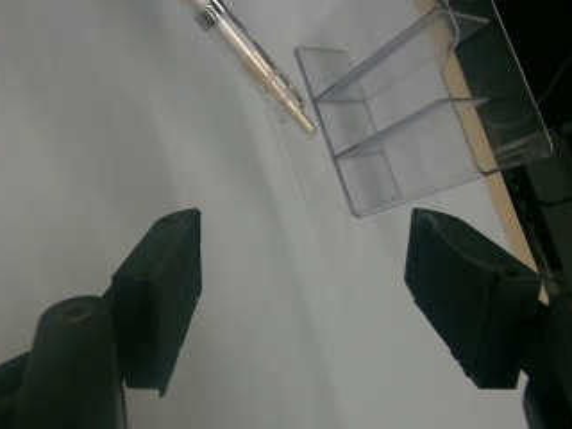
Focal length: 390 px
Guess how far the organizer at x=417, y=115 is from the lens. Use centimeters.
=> 20.5
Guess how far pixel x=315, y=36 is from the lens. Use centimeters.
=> 28.2
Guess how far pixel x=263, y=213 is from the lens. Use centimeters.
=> 21.2
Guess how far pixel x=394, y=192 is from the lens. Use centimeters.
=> 23.8
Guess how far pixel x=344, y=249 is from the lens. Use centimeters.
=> 24.1
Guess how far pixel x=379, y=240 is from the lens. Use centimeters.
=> 26.3
